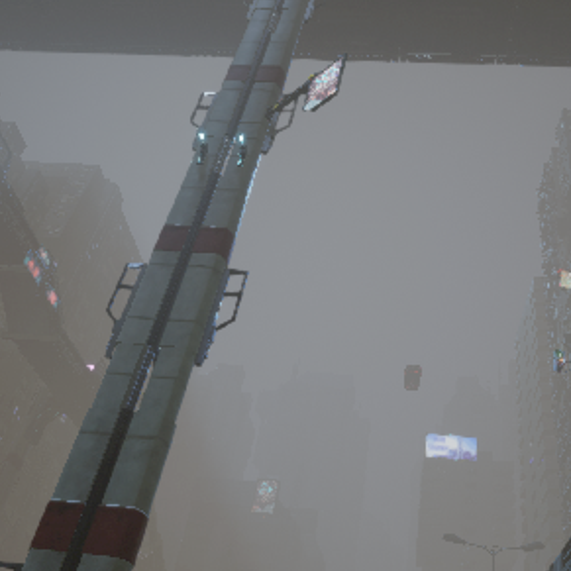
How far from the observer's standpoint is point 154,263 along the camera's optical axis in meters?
18.8

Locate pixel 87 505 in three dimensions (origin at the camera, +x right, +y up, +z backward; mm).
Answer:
(-4255, -4853, -13518)

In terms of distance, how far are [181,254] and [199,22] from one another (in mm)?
24689

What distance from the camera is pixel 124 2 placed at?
39.4 metres

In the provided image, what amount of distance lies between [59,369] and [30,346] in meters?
3.86

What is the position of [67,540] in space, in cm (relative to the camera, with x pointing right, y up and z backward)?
(-457, -548, -1311)

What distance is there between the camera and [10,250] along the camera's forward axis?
187 ft

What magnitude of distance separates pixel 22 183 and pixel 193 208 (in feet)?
207

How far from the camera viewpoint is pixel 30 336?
6061 cm

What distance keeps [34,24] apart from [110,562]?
1456 inches

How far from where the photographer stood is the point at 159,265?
18705mm

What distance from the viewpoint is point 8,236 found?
5569cm

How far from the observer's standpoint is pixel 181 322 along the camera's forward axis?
17.1 metres

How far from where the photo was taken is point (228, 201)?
20409mm

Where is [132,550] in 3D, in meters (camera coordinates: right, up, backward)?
(-3.23, -5.70, -13.00)

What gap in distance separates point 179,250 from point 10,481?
2145 inches

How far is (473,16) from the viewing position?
35.6 m
